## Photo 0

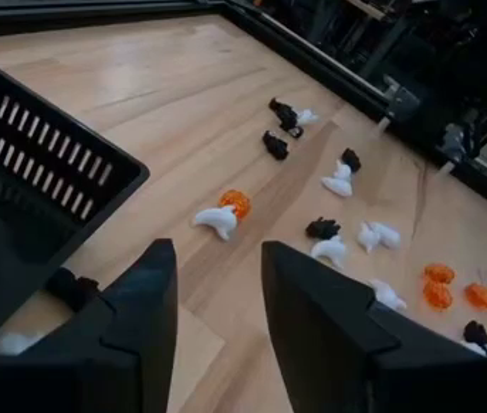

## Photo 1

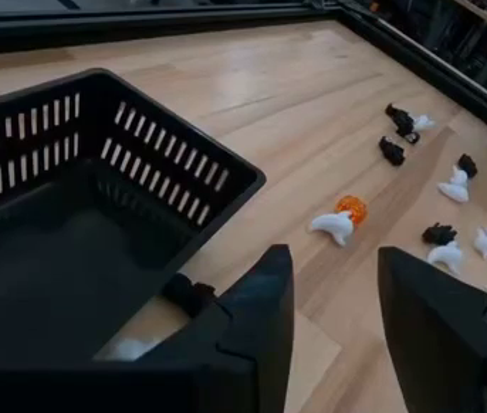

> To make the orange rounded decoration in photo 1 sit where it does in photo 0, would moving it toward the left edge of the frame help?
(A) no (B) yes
B
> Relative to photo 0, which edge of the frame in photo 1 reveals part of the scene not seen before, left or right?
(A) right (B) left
B
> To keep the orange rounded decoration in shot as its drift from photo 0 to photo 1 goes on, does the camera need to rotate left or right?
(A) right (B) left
A
